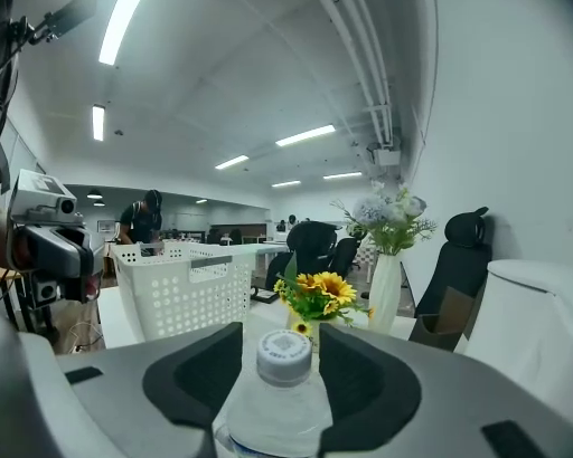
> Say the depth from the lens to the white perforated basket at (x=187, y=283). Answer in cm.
Its depth is about 22.9 cm.
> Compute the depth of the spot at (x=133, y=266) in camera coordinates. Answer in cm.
I'd say 16.6 cm.
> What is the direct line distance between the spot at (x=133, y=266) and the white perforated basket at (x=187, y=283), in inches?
Around 3.3 in.
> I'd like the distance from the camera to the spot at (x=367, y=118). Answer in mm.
Roughly 3255 mm.
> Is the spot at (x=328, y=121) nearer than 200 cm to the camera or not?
Nope.
